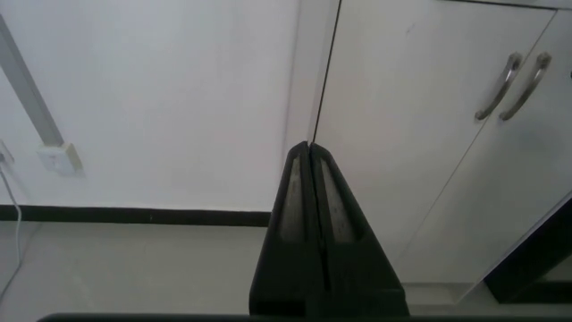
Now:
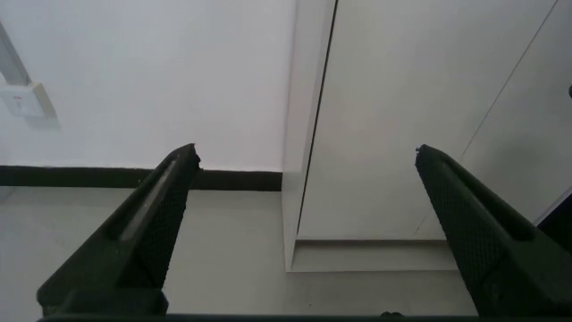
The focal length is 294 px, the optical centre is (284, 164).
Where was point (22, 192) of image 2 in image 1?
[50, 227]
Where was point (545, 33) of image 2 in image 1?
[470, 162]
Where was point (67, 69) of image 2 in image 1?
[95, 134]
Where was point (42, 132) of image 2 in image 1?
[70, 180]
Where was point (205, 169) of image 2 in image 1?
[209, 209]
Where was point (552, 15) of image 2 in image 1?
[474, 152]
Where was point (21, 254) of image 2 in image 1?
[54, 286]
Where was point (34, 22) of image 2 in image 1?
[71, 101]
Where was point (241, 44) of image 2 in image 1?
[244, 118]
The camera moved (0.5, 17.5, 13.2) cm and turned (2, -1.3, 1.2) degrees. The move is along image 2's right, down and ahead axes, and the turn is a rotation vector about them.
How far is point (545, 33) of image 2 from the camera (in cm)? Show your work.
Same point in image 1: (470, 162)
Lens distortion: small
With the camera's turn undone = (470, 162) rotated by (-2, 1.3, -1.2) degrees = (480, 168)
Disparity in y = 168 - 33 = 135 px
Pixels from centre = 168 - 164 = 4 px
Depth = (focal length × move down - pixels from centre × move ahead) / disparity = (294 × 17.5 - 4 × 13.2) / 135 = (5145 - 52.8) / 135 = 5092.2 / 135 = 37.7 cm
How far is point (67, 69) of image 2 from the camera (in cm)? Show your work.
Same point in image 1: (95, 134)
Lens distortion: small
With the camera's turn undone = (95, 134) rotated by (-2, 1.3, -1.2) degrees = (104, 149)
Disparity in y = 149 - 69 = 80 px
Pixels from centre = 149 - 164 = -15 px
Depth = (focal length × move down - pixels from centre × move ahead) / disparity = (294 × 17.5 - (-15) × 13.2) / 80 = (5145 - (-198)) / 80 = 5343 / 80 = 66.8 cm
